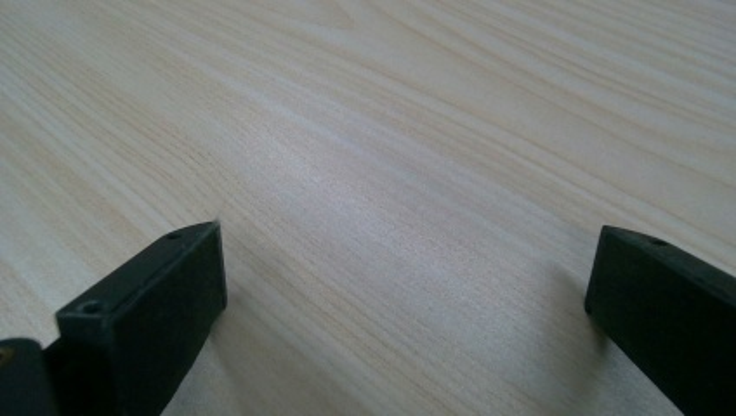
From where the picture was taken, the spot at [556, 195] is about 11.2 cm away.
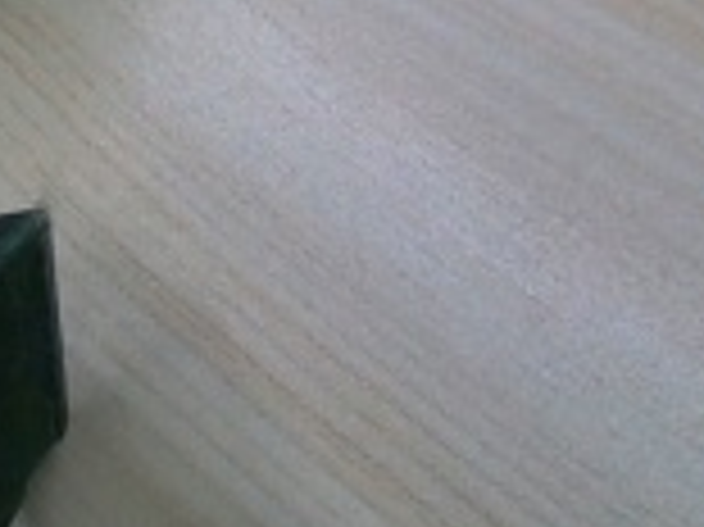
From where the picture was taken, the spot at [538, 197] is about 10.9 cm away.
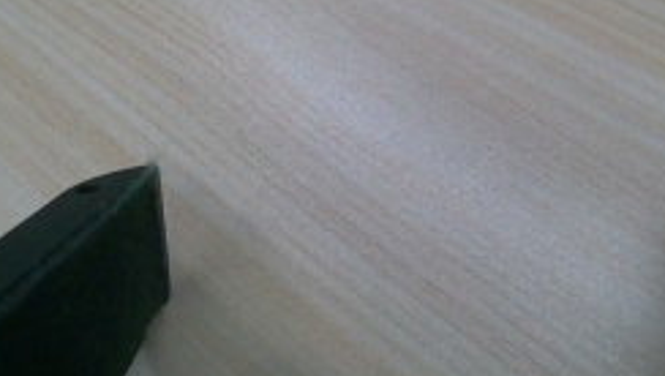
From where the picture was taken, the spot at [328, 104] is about 11.4 cm away.
